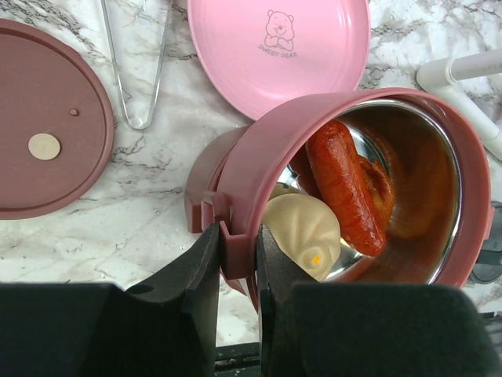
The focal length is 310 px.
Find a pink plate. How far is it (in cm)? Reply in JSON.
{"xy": [269, 53], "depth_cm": 31.3}
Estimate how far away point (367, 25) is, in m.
0.330
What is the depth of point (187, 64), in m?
0.286
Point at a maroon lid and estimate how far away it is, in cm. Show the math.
Pixel: (52, 96)
Edges: (57, 39), (57, 209)
Apparent span = 209 − 39 = 170 px
True span ≈ 13.1 cm
Depth = focal length × true span / apparent span = 310 × 13.1 / 170 = 23.9 cm
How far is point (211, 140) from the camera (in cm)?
30.6
